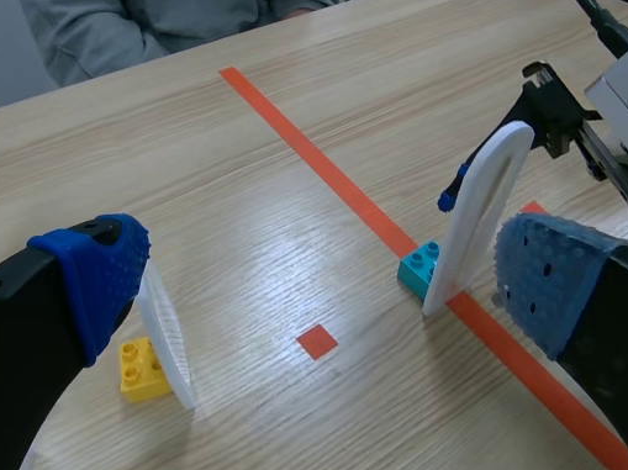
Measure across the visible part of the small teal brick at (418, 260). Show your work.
Actual size: about 3.5 cm
Edges: (409, 289), (424, 243)
Size in pixels = sqrt((424 - 409)^2 + (289 - 243)^2) = 48 px
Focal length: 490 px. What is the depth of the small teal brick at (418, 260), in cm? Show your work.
Depth = focal length * actual size / size in pixels = 490 * 3.5 / 48 = 35.7 cm
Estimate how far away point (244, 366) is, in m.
0.308
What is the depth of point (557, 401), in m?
0.291
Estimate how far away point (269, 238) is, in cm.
37.8
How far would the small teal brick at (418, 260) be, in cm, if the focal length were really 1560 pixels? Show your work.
Depth = focal length * actual size / size in pixels = 1560 * 3.5 / 48 = 113.8 cm
